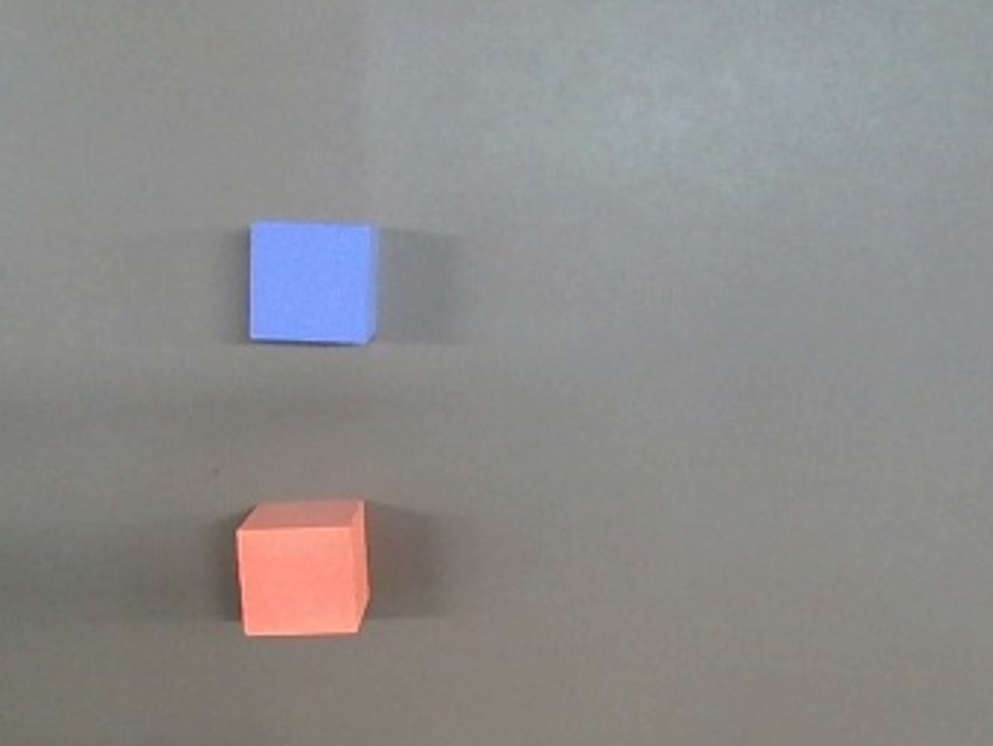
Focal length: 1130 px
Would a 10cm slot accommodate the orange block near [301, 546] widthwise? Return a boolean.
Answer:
True
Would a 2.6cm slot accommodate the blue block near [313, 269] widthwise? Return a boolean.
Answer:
False
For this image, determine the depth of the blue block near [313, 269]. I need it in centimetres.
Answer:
57.6cm
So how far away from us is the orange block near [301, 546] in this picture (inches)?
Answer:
23.9in
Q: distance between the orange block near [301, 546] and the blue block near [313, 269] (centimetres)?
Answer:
14.8cm
